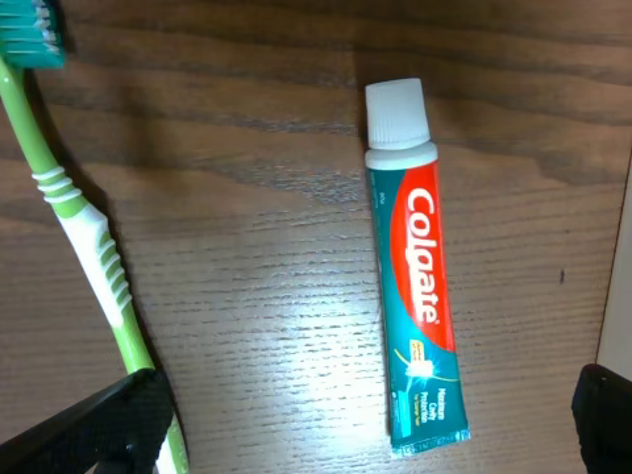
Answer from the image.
What sign is the green toothpaste tube's horizontal offset from centre if rightward counts as positive, positive or negative?
Answer: Positive.
If the green toothpaste tube were pushed to the left in the image, would it end up nearer the photo's centre?
Answer: Yes.
